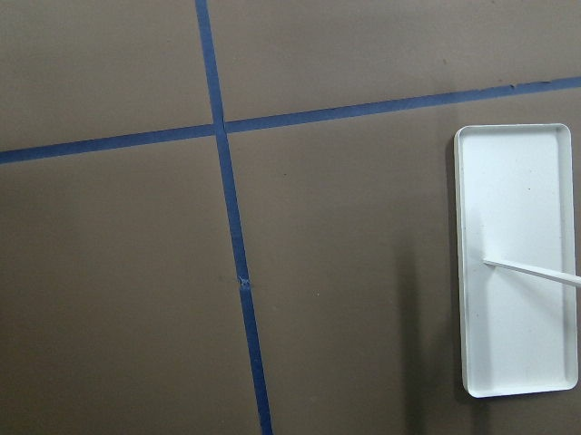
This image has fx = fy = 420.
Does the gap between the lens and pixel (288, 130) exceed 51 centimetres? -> No
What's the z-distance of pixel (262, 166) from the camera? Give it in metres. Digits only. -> 0.363
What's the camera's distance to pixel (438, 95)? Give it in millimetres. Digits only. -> 375
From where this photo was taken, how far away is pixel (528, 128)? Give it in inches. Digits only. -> 15.0
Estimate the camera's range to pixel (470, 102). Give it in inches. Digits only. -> 14.8
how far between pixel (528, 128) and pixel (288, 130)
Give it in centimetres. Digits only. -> 21.7
